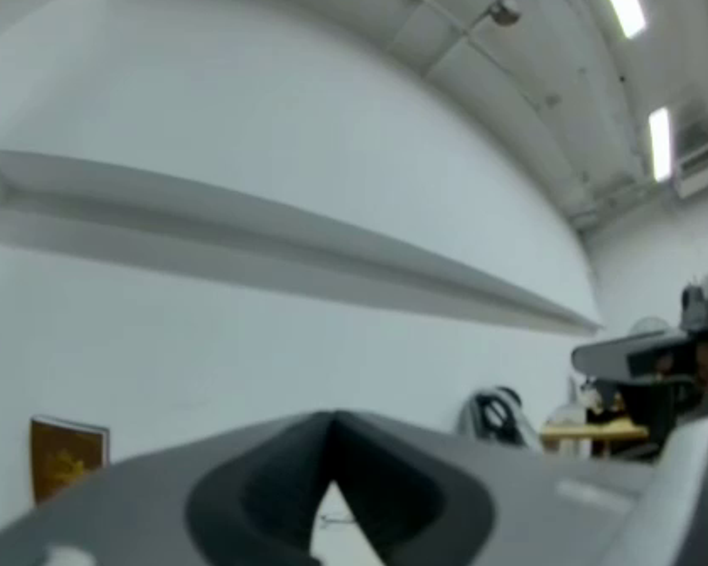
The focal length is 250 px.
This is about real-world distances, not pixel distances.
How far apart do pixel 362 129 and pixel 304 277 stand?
560 mm

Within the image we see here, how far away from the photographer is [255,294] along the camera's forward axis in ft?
1.93

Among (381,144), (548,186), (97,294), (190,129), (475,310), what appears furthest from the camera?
(548,186)

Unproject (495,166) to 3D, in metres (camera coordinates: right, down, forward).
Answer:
(0.989, -0.799, 1.576)

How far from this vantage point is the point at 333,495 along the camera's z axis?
514 mm

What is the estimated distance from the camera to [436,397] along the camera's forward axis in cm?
80.4

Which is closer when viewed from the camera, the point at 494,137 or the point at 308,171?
the point at 308,171

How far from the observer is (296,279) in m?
0.66

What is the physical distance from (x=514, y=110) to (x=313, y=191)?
2338 millimetres

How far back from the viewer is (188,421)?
16.41 inches

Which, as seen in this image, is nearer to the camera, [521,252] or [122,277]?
[122,277]

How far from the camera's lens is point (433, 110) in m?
1.32

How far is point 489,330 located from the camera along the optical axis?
1.11m

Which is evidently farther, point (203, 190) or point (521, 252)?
point (521, 252)

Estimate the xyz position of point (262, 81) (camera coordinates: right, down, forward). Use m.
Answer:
(-0.266, -0.622, 0.631)

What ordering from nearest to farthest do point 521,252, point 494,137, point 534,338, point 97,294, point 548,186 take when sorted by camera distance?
1. point 97,294
2. point 521,252
3. point 534,338
4. point 494,137
5. point 548,186

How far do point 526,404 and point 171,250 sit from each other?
1.63 meters

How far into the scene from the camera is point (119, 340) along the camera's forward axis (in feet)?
1.27

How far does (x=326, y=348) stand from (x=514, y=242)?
3.783 feet

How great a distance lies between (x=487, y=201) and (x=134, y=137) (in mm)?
1403

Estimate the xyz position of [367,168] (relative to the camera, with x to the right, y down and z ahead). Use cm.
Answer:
(4.5, -34.6, 73.1)

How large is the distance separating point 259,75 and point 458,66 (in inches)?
66.35

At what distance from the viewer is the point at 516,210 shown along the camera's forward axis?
146.1 cm
